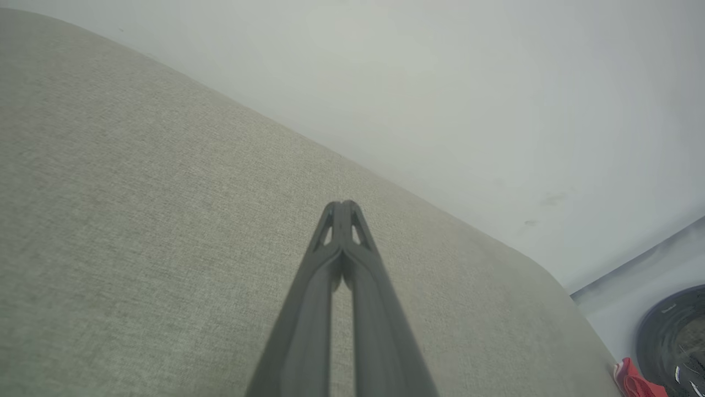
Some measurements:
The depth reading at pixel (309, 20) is 0.501 metres.
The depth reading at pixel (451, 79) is 0.569 metres.
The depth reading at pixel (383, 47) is 0.531 metres.
